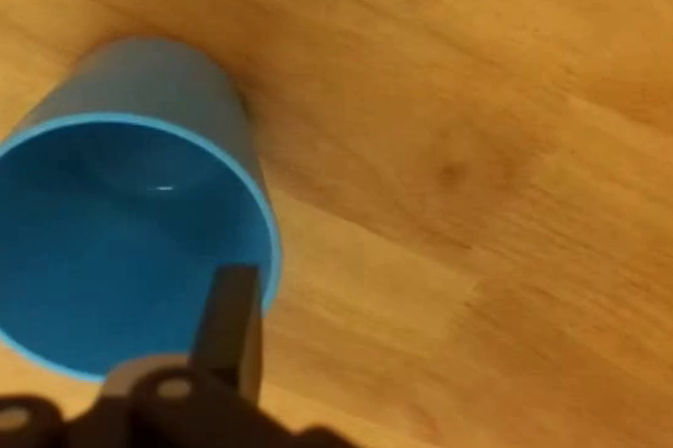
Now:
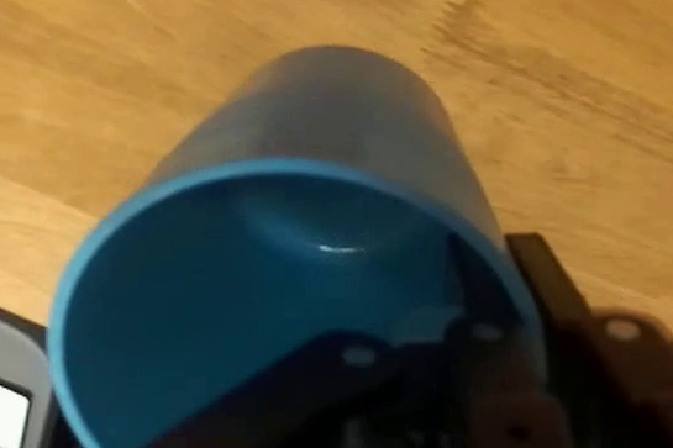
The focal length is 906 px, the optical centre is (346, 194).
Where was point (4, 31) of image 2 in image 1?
out of view
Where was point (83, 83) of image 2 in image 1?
out of view
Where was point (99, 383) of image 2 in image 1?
moved
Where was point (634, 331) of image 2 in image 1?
on the gripper
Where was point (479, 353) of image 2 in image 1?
on the gripper
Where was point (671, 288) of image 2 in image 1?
hidden
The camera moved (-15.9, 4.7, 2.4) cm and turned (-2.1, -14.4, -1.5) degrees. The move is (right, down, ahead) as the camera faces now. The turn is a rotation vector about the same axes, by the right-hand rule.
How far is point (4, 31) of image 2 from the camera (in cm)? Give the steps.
Match in image 1: out of view, so can't triangulate
Depth ≈ 34.3 cm
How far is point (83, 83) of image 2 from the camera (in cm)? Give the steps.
Match in image 1: out of view, so can't triangulate
Depth ≈ 34.9 cm
